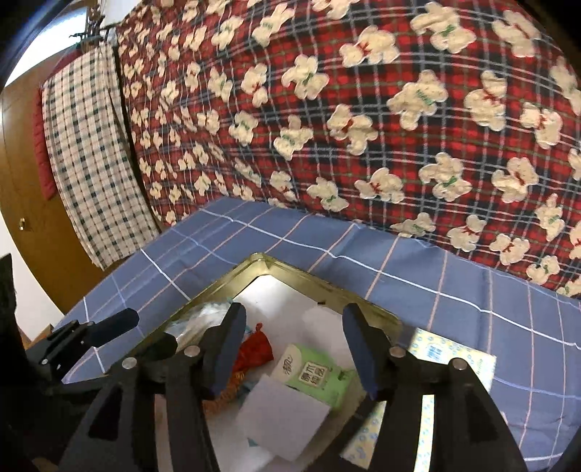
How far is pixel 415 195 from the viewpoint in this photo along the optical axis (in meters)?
0.281

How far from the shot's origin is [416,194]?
0.919ft

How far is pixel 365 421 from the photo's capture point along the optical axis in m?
0.116

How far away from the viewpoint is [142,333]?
24.8 centimetres

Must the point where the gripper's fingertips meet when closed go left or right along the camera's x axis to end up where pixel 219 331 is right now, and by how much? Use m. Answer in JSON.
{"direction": "left", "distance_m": 0.034}

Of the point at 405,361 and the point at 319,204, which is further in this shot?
the point at 319,204

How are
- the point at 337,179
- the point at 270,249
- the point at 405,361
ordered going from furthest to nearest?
the point at 270,249, the point at 337,179, the point at 405,361

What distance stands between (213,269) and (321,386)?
0.252 m

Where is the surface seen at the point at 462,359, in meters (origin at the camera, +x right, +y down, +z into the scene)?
(0.068, 0.044, 0.062)

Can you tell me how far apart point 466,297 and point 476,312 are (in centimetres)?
2.8

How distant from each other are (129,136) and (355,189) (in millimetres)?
890

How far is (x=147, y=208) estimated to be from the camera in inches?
30.94

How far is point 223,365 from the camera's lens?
7.7 cm

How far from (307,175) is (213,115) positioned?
0.794ft

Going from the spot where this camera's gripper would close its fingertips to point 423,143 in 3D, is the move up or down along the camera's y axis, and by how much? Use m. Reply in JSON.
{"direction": "up", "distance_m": 0.172}

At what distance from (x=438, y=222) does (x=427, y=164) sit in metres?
0.096

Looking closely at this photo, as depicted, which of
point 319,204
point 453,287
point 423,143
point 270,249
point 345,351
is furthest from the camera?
point 319,204

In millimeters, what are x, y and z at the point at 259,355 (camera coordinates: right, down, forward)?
(-33, 101, 197)

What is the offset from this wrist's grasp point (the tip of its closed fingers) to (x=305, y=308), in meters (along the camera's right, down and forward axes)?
(0.013, 0.032, 0.127)

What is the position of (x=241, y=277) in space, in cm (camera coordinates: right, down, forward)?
(-6.6, 3.5, 27.8)

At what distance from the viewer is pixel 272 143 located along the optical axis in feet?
1.169

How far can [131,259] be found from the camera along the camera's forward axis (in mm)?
394

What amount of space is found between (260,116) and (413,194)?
279 millimetres

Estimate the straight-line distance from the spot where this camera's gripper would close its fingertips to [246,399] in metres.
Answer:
0.084

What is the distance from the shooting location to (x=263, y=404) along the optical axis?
0.132 m

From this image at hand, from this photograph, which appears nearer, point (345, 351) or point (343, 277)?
point (345, 351)

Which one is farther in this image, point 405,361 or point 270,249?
point 270,249
